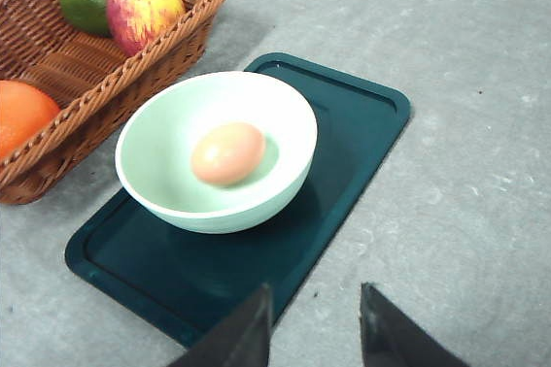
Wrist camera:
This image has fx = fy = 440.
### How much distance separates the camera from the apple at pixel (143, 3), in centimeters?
Its depth is about 38.9cm.

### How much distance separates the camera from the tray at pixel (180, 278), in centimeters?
Its depth is about 30.0cm.

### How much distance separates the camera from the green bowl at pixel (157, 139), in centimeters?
Its depth is about 32.4cm.

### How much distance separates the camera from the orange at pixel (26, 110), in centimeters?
Its depth is about 32.6cm.

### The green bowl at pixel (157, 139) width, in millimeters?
The green bowl at pixel (157, 139): about 130mm.

